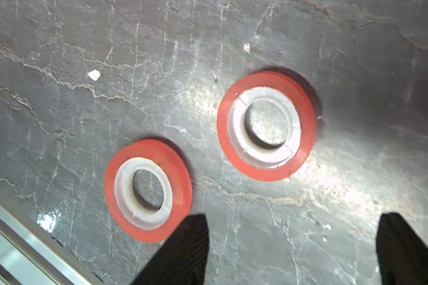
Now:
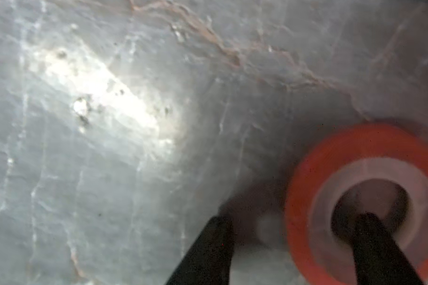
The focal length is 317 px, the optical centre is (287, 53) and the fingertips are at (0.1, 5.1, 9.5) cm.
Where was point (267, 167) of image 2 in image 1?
[350, 77]
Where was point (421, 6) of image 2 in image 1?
out of view
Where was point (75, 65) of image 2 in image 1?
[245, 25]
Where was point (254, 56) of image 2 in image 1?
[336, 9]
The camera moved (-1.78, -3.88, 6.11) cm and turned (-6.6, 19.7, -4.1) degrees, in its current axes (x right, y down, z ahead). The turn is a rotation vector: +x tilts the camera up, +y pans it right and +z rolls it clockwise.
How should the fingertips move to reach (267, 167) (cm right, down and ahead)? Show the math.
Match in image 1: (350, 77)
Lens distortion: small
With the camera's turn undone = (350, 77) rotated by (6.6, -19.7, 4.1) degrees = (239, 41)
Parallax in y = 41 - 167 = -126 px
Pixels from centre = 41 - 53 = -12 px
Depth = (focal length * move down - pixels from centre * move ahead) / parallax = (317 * (-3.88) - (-12) * 6.11) / (-126) = (-1229.96 - (-73.32)) / (-126) = -1156.64 / (-126) = 9.2 cm
Right of the camera ~ -0.6 cm
Down from the camera ~ 3.1 cm
Offset = (right, down, depth) - fingertips = (-0.6, 3.1, 9.2) - (0.1, 5.1, 9.5) = (-0.7, -2.0, -0.3) cm
Would closing now pinch that exact spot? no
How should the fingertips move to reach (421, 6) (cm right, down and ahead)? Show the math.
Match in image 1: out of view, so can't triangulate
Depth ~ 9.1 cm
Right of the camera ~ 3.9 cm
Down from the camera ~ -1.2 cm
Offset = (right, down, depth) - fingertips = (3.9, -1.2, 9.1) - (0.1, 5.1, 9.5) = (3.8, -6.3, -0.4) cm
Would closing now pinch that exact spot? no
